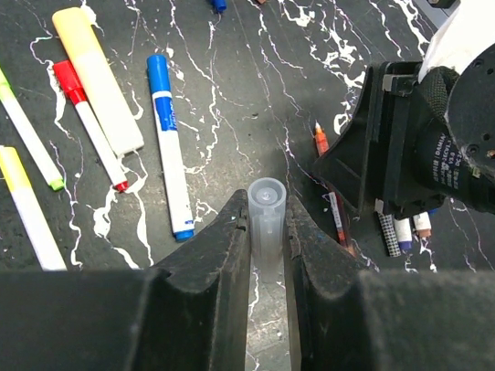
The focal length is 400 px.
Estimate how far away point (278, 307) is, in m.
0.302
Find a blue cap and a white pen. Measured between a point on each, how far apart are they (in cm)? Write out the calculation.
Blue cap: at (158, 60), depth ≈ 30.8 cm
White pen: at (66, 74), depth ≈ 28.6 cm
Gap across the image ≈ 6.3 cm
Depth gap = 30.8 − 28.6 = 2.2 cm
Straight-line distance = √(gap across the image² + depth gap²) = √(6.3² + 2.2²) = 6.7 cm
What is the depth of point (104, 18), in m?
0.319
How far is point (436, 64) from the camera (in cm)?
22.0
